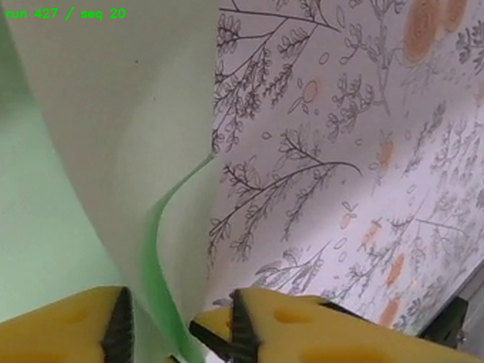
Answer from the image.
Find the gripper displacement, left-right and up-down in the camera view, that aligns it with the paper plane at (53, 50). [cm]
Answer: 2.8 to the left and 2.9 up
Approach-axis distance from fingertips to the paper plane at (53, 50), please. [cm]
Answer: 4.8
